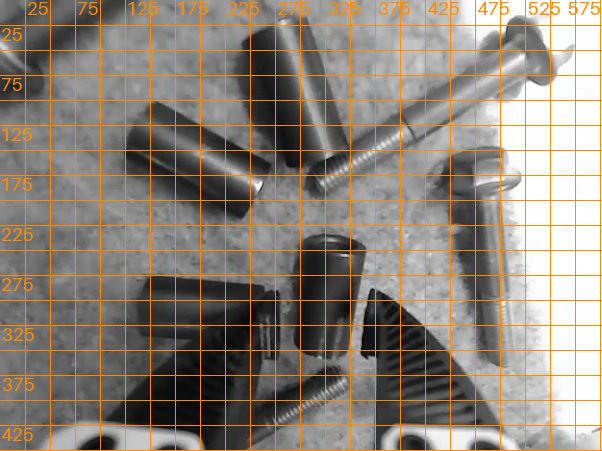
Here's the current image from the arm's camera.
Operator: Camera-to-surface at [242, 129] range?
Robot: approx. 4.7 inches
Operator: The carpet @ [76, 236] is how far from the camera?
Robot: approx. 4.9 inches
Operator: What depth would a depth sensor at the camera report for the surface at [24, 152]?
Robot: approx. 4.6 inches
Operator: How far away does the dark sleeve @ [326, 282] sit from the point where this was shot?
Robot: approx. 4.7 inches
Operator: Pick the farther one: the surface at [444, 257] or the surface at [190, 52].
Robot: the surface at [444, 257]
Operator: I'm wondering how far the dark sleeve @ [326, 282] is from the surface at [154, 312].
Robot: approx. 1.9 inches
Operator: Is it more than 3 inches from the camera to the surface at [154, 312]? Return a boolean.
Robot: true
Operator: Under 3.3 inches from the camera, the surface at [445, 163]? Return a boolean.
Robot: false
